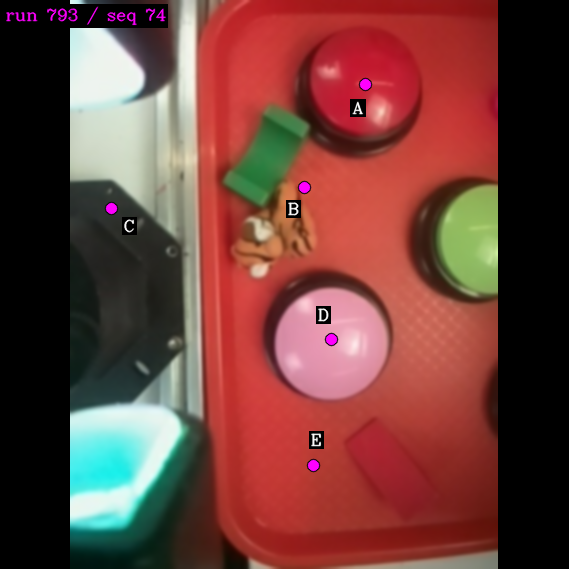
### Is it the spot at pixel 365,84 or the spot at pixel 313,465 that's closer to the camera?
The spot at pixel 365,84

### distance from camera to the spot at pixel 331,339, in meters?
0.264 m

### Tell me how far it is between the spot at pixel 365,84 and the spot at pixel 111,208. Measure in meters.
0.177 m

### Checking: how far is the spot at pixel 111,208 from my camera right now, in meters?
0.267 m

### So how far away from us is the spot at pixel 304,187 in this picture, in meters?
0.285 m

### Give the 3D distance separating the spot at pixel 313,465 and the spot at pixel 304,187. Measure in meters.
0.197 m

